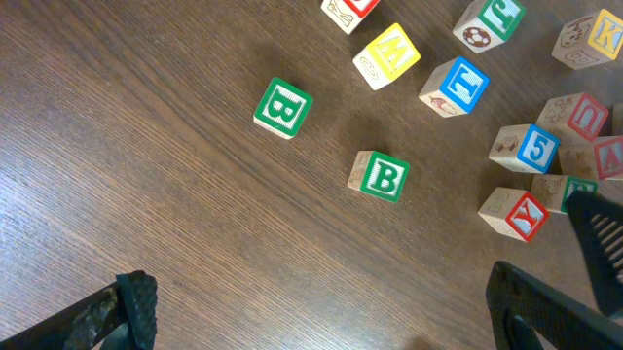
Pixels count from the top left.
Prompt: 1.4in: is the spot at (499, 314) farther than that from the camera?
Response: yep

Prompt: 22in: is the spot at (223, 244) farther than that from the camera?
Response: nope

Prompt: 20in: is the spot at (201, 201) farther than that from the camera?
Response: nope

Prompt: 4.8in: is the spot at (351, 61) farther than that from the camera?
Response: yep

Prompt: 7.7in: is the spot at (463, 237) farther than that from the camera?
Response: yep

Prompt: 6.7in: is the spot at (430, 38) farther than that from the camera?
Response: yep

